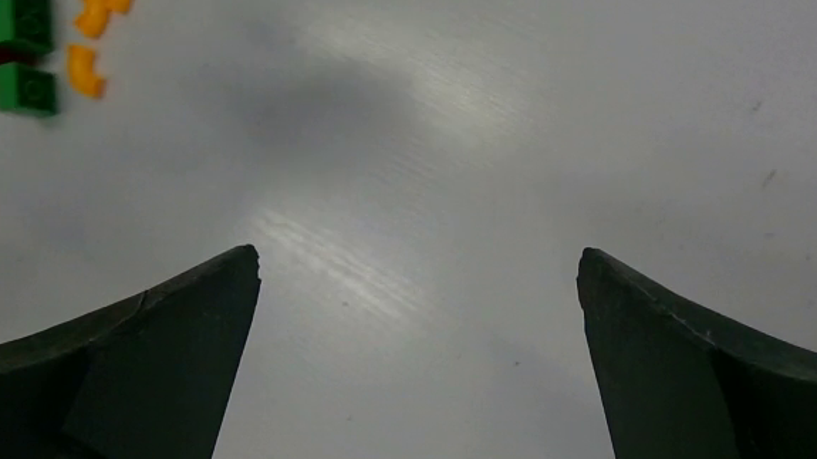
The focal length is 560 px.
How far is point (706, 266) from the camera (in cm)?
28.4
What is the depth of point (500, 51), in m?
0.319
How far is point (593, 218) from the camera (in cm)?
30.0
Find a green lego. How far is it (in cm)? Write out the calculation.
Location: (24, 90)
Opposite edges: (26, 66), (26, 114)
Span in pixels = 114 − 66 = 48 px
Actual span ≈ 3.4 cm
Depth = focal length × actual span ÷ span in pixels = 560 × 3.4 ÷ 48 = 39.7 cm
